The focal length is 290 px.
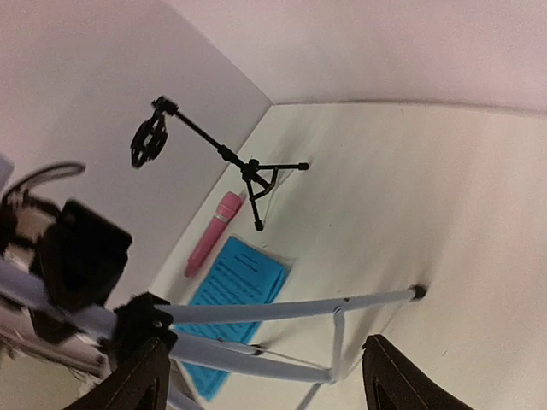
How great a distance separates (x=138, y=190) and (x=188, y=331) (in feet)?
1.312

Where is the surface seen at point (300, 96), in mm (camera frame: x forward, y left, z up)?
(775, -91, 301)

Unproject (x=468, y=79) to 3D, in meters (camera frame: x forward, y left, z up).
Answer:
(0.372, -0.328, 0.205)

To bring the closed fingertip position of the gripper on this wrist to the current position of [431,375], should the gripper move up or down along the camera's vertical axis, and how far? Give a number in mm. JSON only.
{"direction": "down", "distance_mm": 143}

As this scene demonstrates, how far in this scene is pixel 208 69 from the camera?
0.773 metres

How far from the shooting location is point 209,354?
19.7 cm

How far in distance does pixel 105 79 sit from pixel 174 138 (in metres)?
0.256

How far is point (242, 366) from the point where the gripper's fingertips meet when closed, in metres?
0.149

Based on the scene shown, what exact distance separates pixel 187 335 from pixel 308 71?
626 millimetres

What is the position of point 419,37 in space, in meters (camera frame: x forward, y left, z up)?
(0.367, -0.238, 0.264)

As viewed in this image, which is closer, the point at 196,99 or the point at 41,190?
the point at 41,190

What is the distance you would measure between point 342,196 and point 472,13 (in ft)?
1.207

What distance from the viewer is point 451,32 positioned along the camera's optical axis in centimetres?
31.9

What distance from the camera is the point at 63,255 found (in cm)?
16.6

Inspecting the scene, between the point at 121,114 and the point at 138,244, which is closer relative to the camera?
the point at 121,114

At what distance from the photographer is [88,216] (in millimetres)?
202

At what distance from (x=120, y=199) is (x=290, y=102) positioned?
0.560 m

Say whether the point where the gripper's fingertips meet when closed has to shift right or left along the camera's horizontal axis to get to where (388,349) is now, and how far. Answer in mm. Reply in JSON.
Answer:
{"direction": "right", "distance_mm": 38}

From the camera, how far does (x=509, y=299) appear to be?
24.2cm

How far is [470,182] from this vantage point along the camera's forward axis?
34.8 centimetres

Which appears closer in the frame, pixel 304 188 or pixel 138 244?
pixel 304 188

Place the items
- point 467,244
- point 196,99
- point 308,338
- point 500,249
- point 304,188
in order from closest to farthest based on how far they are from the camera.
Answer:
point 500,249
point 467,244
point 308,338
point 304,188
point 196,99

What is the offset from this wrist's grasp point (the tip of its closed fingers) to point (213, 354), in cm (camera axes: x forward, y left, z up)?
(10.6, 4.0, -6.0)

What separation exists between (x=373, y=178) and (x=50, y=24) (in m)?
0.836

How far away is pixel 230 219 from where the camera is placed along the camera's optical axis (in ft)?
2.311

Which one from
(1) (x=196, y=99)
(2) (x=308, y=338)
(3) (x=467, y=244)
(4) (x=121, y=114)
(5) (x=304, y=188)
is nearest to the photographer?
(3) (x=467, y=244)

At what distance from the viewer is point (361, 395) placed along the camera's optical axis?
0.998 ft
